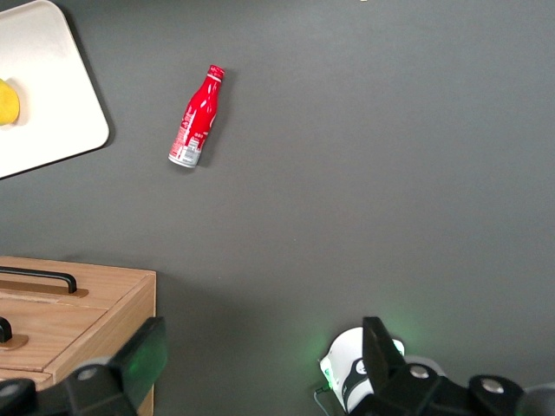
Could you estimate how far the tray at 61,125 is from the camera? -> Around 633 mm.
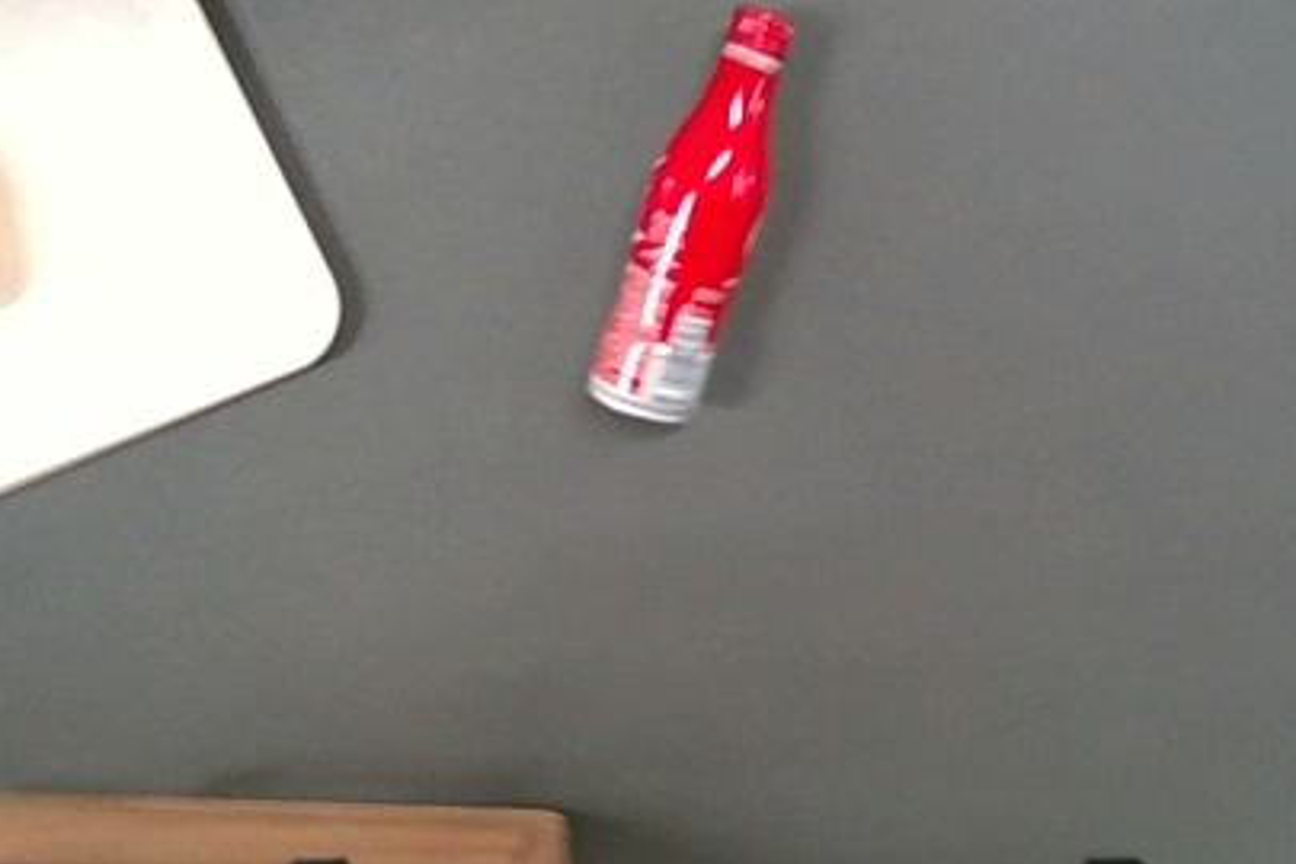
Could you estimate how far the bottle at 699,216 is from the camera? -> Around 539 mm.
